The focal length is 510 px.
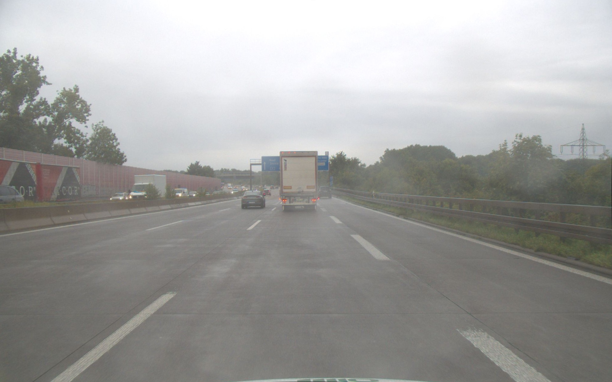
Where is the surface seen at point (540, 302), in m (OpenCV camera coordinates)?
(3.15, 1.50, 7.07)

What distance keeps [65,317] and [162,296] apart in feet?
4.80

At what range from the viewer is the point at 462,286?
26.5 ft

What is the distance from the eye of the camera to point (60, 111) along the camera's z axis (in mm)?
78665

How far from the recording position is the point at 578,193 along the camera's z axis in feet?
80.8

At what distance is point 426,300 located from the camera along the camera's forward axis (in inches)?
281

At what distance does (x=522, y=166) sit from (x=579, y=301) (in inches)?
756

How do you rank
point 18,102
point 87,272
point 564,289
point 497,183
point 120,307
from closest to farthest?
1. point 120,307
2. point 564,289
3. point 87,272
4. point 497,183
5. point 18,102

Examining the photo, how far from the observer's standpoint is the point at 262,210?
3380 cm

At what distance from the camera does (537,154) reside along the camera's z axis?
25.4 m

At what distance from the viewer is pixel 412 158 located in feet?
255

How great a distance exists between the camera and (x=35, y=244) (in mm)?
14305

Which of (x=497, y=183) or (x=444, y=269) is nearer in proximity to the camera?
(x=444, y=269)

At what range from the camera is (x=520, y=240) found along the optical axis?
45.5ft

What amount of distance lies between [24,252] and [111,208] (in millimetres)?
17269

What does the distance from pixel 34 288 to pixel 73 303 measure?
1350mm

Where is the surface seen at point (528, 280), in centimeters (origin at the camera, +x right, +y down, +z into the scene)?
(367, 150, 870)

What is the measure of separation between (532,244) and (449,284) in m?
5.67

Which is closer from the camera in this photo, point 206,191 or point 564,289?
point 564,289

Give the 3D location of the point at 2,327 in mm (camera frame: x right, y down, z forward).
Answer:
(-3407, 1467, 5688)

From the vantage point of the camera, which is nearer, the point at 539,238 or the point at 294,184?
the point at 539,238

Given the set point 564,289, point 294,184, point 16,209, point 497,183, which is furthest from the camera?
point 294,184

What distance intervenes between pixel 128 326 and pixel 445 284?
490 cm
